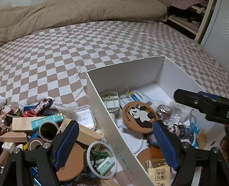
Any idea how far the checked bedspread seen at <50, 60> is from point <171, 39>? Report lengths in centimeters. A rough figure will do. My estimate is 86 cm.
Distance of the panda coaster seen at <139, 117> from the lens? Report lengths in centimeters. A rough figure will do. Around 27 cm.
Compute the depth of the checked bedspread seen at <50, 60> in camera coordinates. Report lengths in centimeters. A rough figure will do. It's 43 cm away.
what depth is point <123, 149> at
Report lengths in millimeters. Its depth is about 161 mm.
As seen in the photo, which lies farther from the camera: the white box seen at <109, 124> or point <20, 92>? Point <20, 92> is the farther one.
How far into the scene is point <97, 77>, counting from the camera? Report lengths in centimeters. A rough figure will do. Roughly 26 cm.
